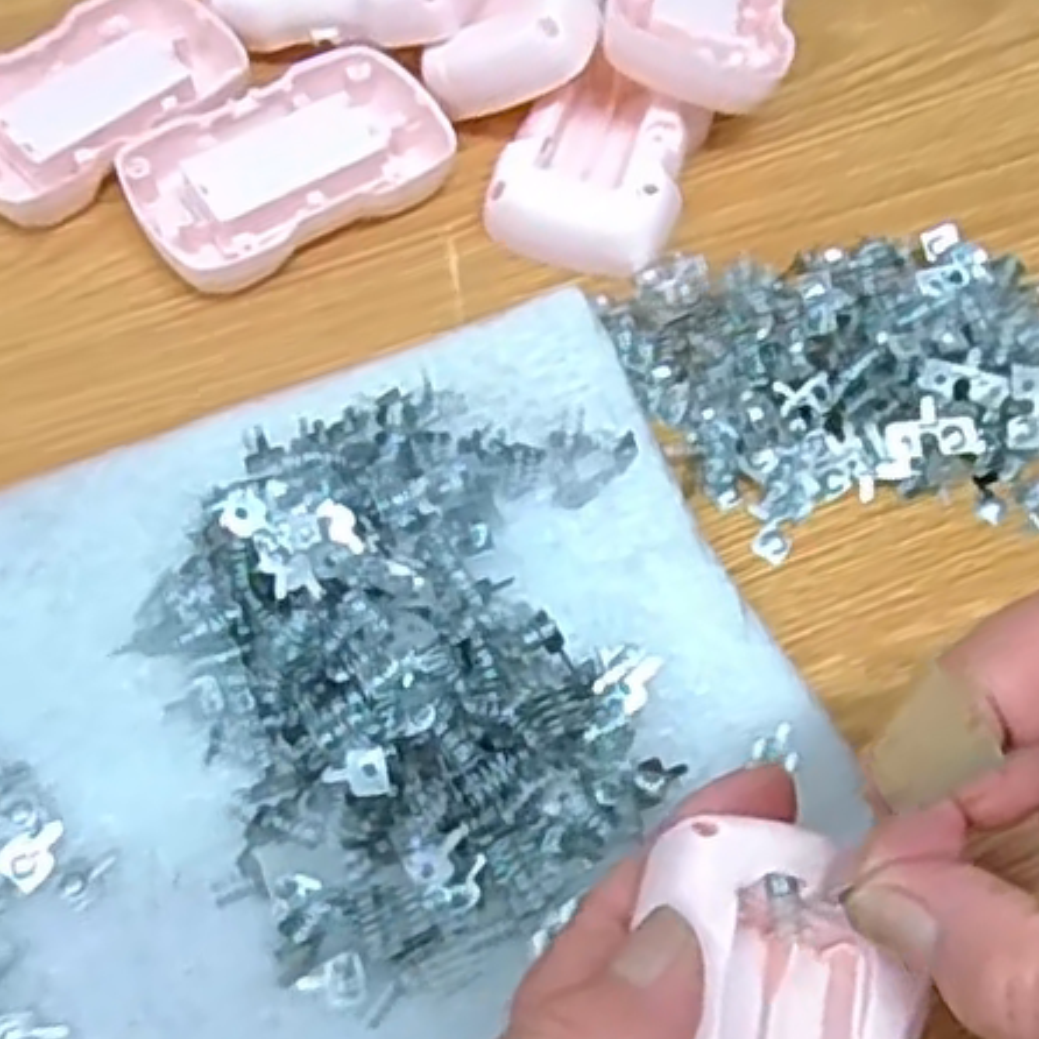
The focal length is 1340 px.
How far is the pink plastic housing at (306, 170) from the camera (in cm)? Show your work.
Edge pixels: (144, 237), (432, 97)
Real size: about 9.1 cm
Size in pixels = sqrt((432 - 144)^2 + (237 - 97)^2) = 320 px
Depth = focal length * real size / size in pixels = 1340 * 9.1 / 320 = 38.1 cm
